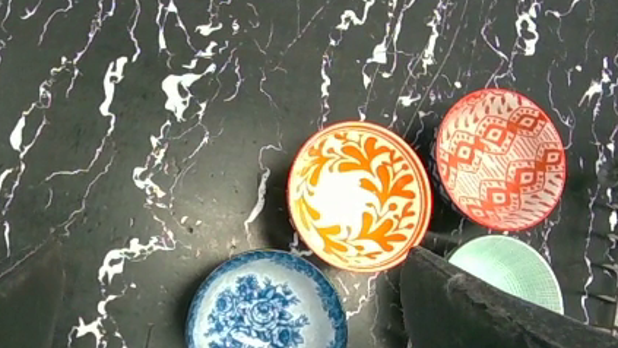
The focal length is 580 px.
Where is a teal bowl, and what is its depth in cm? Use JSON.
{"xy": [504, 262], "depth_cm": 46.5}
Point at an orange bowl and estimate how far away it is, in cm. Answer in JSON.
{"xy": [358, 192], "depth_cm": 47.5}
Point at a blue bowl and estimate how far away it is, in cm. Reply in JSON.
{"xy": [268, 323], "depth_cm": 45.0}
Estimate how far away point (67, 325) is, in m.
0.431
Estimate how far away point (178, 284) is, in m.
0.451
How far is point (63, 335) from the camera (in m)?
0.429
